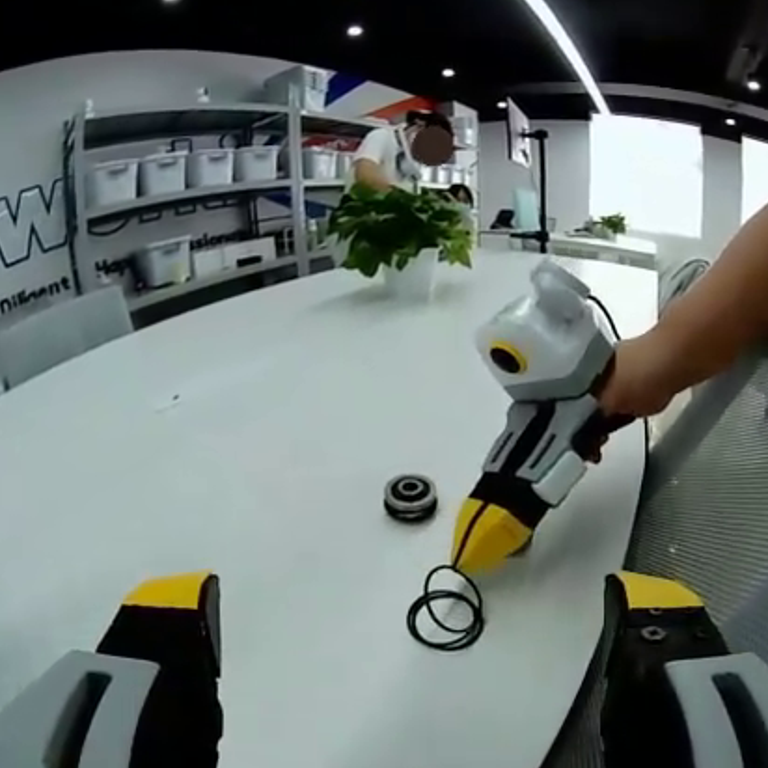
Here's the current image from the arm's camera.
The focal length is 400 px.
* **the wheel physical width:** 4 cm.
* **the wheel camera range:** 30 cm.
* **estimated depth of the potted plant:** 86 cm.
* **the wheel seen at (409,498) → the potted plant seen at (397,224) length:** 74 cm.
